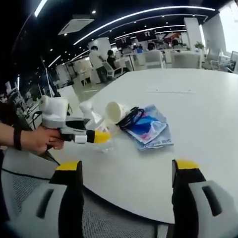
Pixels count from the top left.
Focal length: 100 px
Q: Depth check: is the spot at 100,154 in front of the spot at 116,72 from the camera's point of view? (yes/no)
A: Yes.
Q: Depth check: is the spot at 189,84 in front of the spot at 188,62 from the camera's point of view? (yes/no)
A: Yes.
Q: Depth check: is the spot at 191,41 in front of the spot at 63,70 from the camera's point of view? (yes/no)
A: Yes.
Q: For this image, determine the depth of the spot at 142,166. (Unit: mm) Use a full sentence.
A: The camera sees the spot at 142,166 at a depth of 258 millimeters.
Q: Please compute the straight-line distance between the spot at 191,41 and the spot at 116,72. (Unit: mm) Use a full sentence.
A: Between the spot at 191,41 and the spot at 116,72, the distance is 4236 millimeters.
